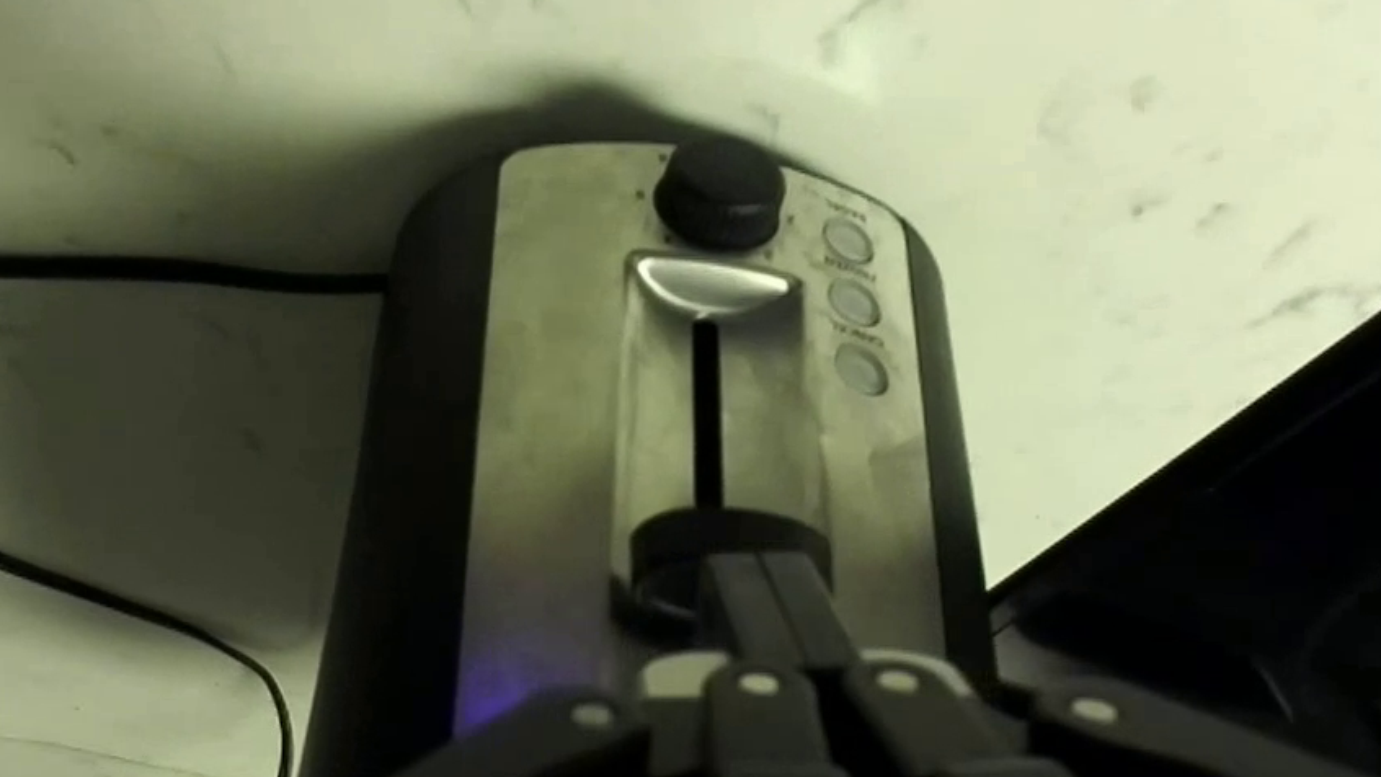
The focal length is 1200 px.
Question: Any idea how wide the round dial is? A rough figure will do.
Answer: Approximately 0.03 m.

Question: If I'm looking through this camera, how far away is the round dial? A rough figure will do.
Answer: Approximately 0.27 m.

